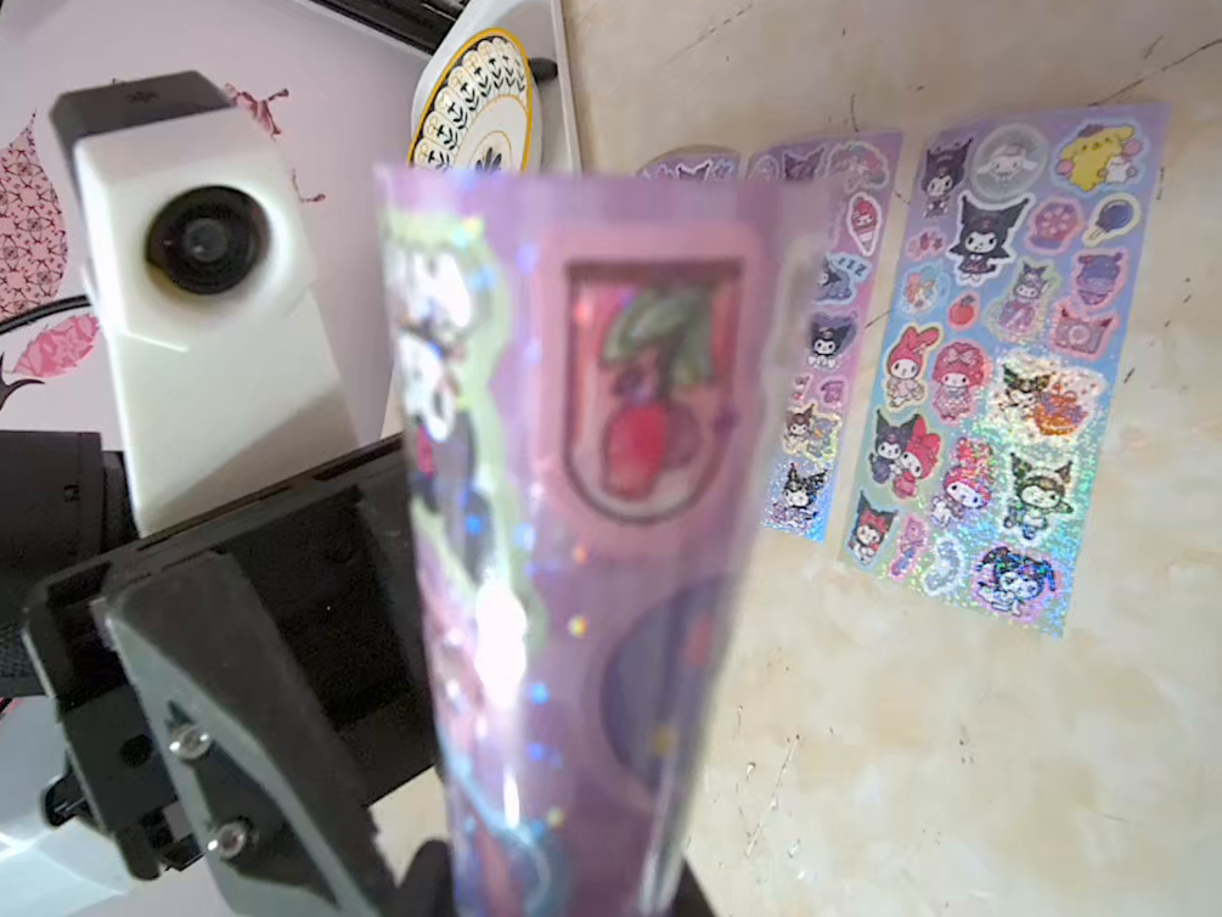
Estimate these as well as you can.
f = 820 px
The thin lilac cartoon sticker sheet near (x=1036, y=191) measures 8.4 cm across.
